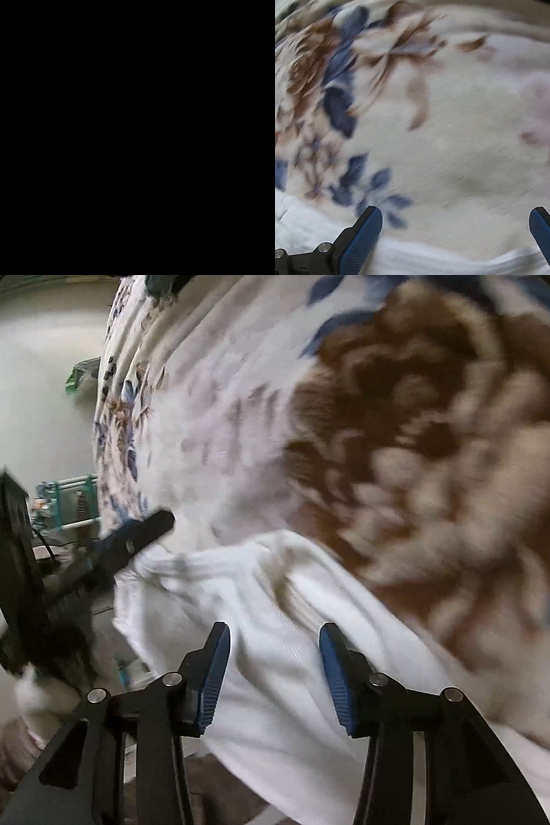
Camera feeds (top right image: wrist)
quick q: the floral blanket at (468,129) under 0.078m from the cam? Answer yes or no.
no
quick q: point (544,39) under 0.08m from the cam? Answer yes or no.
no
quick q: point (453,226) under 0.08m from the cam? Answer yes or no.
no
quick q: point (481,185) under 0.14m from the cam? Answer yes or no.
yes
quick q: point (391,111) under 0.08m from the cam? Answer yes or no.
no
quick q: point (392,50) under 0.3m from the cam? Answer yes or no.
yes
